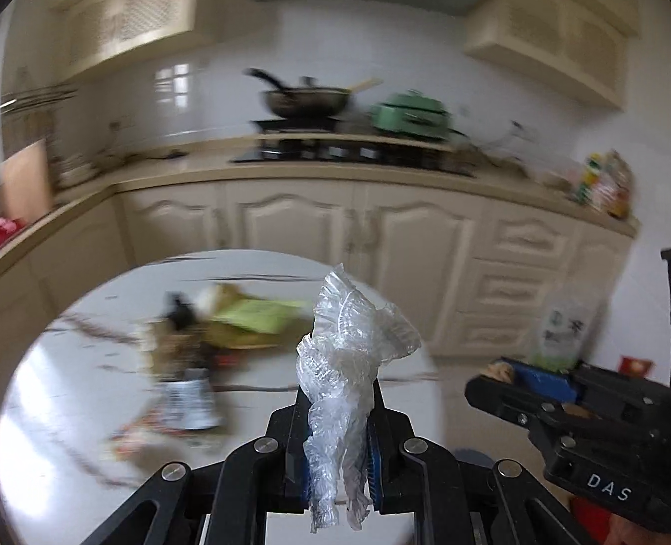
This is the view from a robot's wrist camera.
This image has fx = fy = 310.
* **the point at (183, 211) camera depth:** 88.7 centimeters
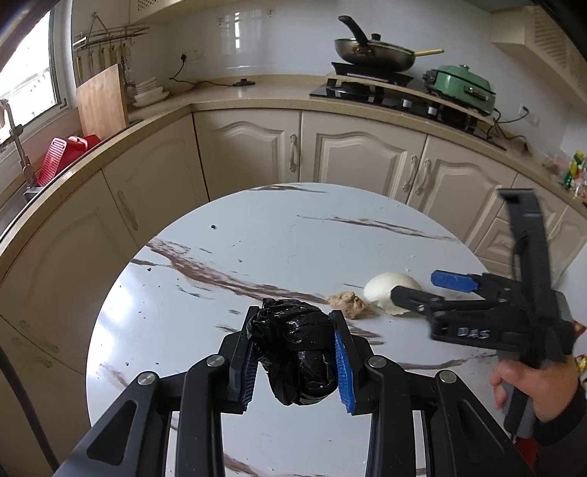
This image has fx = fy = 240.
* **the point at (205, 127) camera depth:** 79.7 centimeters
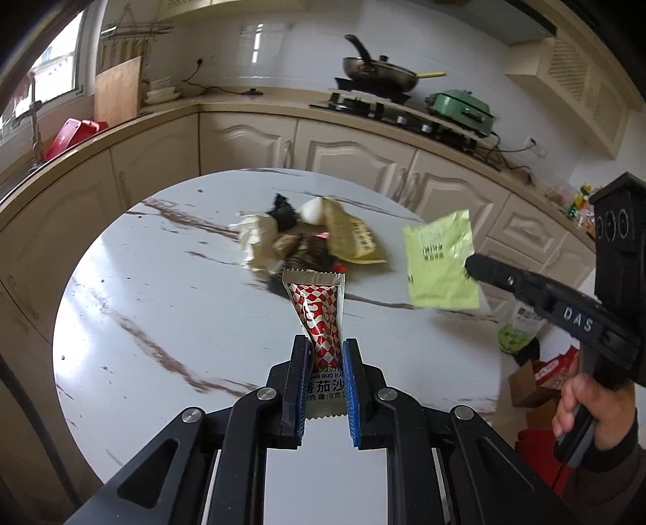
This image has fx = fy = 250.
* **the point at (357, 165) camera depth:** 78.8 centimeters
